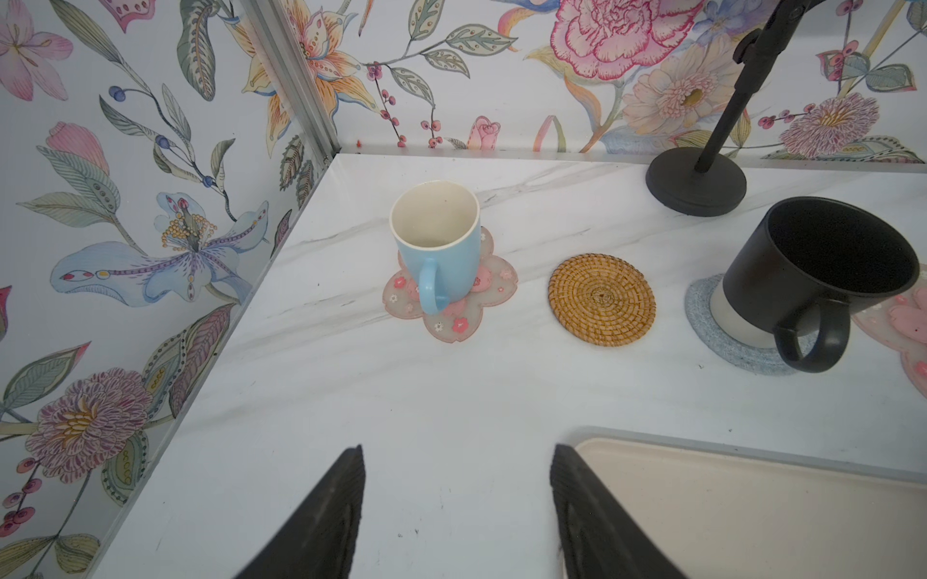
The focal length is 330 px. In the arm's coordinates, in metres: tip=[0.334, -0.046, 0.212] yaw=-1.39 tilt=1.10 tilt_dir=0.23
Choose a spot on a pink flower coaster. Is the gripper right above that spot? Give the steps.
Pink flower coaster: at (494, 286)
Spot straight below the gripper: (478, 510)
Offset right in the picture ≈ 0.027 m
Offset up in the picture ≈ 0.199 m
Picture right, in the arm's axes = (cos(yaw), sin(yaw)) = (cos(-1.39), sin(-1.39)) = (0.180, -0.984)
Picture up, in the arm's axes = (-sin(yaw), cos(yaw)) = (0.984, 0.180)
Move = offset right × picture right + offset up × picture up = 0.027 × (0.180, -0.984) + 0.199 × (0.984, 0.180) = (0.201, 0.009) m
Goal = tip + move = (0.334, -0.046) + (0.201, 0.009) = (0.535, -0.037) m
Distance to move = √(0.201² + 0.009²) = 0.201 m
Lined up (within 0.02 m)? 0.201 ≥ 0.02, so no
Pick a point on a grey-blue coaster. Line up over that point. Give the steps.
Grey-blue coaster: at (703, 321)
Spot straight below the gripper: (478, 510)
Offset right in the picture ≈ 0.229 m
Offset up in the picture ≈ 0.142 m
Picture right, in the arm's axes = (cos(yaw), sin(yaw)) = (cos(-1.39), sin(-1.39)) = (0.180, -0.984)
Picture up, in the arm's axes = (-sin(yaw), cos(yaw)) = (0.984, 0.180)
Move = offset right × picture right + offset up × picture up = 0.229 × (0.180, -0.984) + 0.142 × (0.984, 0.180) = (0.181, -0.200) m
Goal = tip + move = (0.334, -0.046) + (0.181, -0.200) = (0.515, -0.246) m
Distance to move = √(0.181² + (-0.200)²) = 0.270 m
Lined up before the move (within 0.02 m)? 0.270 ≥ 0.02, so no
